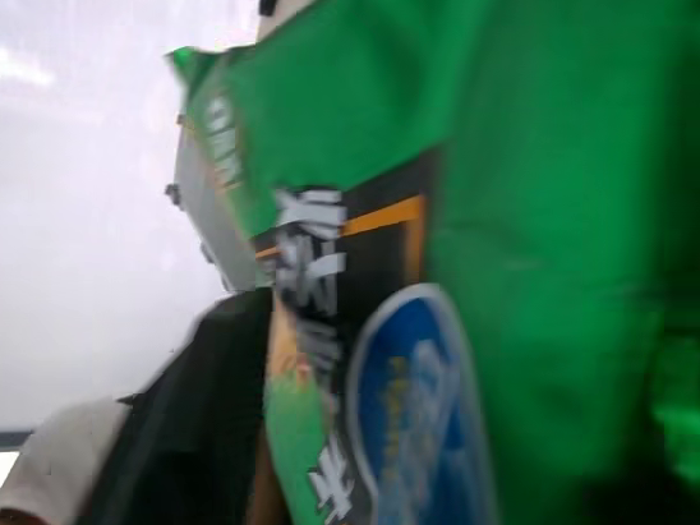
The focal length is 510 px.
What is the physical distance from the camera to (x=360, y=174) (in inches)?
3.44

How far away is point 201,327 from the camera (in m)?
0.081

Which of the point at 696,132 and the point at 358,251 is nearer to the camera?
the point at 696,132

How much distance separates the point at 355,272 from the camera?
0.091 meters

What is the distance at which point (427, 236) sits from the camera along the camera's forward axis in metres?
0.076

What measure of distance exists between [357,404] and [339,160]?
46mm

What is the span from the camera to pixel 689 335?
6.2 centimetres

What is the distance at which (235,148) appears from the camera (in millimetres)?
121

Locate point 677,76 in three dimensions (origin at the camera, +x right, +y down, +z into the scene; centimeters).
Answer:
(3.9, -2.2, 6.0)

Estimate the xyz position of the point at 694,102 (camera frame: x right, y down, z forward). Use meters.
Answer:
(0.041, -0.019, 0.059)

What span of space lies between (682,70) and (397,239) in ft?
0.141

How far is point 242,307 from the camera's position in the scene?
0.084 m

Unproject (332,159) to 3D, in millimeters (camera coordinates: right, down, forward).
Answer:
(-3, -19, 92)

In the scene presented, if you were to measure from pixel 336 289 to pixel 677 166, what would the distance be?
0.189 ft

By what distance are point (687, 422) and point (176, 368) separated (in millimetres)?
68

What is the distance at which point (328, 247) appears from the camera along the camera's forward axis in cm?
9.7

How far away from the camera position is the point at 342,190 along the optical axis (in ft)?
0.301

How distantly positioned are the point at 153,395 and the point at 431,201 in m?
0.049

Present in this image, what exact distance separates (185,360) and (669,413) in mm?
65

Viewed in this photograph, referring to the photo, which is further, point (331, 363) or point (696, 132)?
point (331, 363)
